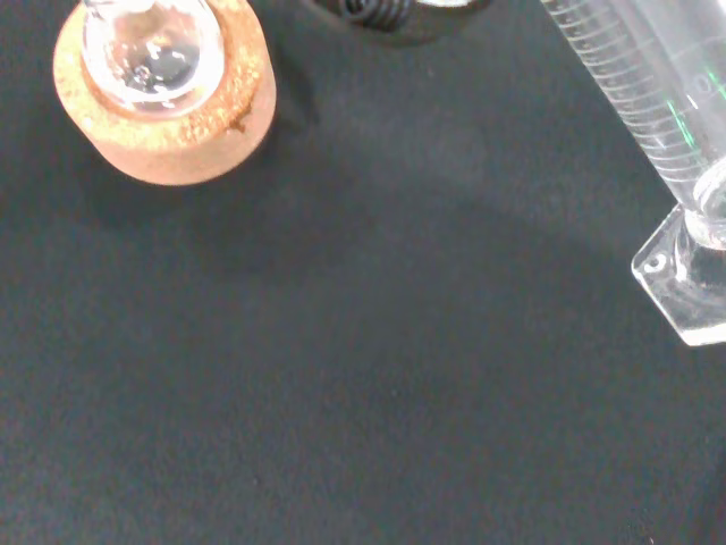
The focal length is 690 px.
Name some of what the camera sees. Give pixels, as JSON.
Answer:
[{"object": "graduated cylinder", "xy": [658, 102]}]

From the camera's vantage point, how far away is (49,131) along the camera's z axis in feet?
0.948

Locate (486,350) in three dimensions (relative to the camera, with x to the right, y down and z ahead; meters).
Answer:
(0.045, 0.029, 0.263)

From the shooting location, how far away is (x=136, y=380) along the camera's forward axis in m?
0.260

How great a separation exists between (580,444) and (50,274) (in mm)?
210

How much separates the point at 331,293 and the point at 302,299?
12 mm

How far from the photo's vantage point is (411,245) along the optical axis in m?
0.275

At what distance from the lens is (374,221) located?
0.911ft

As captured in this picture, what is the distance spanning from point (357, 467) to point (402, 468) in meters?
0.016

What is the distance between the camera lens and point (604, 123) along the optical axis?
290 mm

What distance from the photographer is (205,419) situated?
10.07 inches

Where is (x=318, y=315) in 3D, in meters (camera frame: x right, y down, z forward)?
(-0.019, 0.016, 0.267)

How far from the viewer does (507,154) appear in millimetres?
286

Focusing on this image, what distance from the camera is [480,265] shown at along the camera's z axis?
0.894 ft

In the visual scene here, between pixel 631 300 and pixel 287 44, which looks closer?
pixel 631 300

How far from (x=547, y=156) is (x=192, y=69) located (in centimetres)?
14.4

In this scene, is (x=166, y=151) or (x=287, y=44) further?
(x=287, y=44)
